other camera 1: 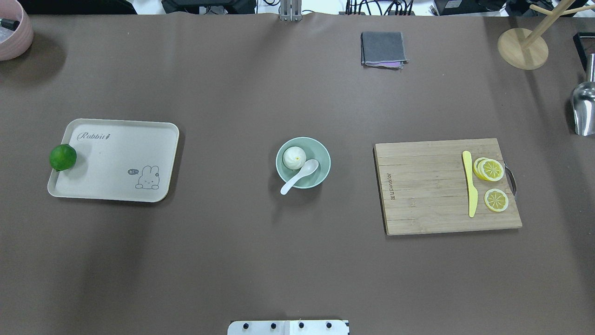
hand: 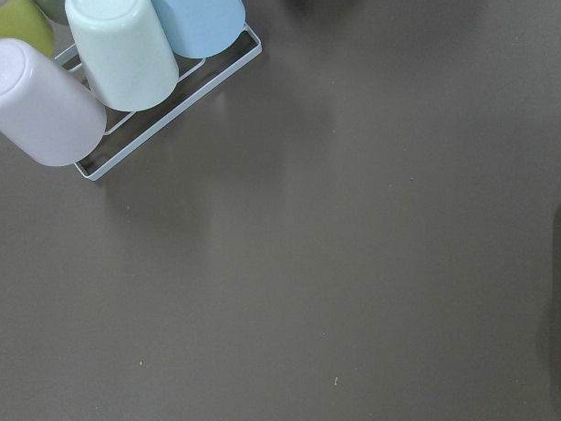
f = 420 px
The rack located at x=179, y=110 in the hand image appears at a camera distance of 44 cm.
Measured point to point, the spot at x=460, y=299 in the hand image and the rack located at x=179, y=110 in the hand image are 33 cm apart.
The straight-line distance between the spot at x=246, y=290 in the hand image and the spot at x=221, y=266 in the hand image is 3 cm.
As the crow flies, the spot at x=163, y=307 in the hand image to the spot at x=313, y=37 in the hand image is 31 cm.
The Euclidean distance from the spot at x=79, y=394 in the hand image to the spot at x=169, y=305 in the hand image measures 12 cm.
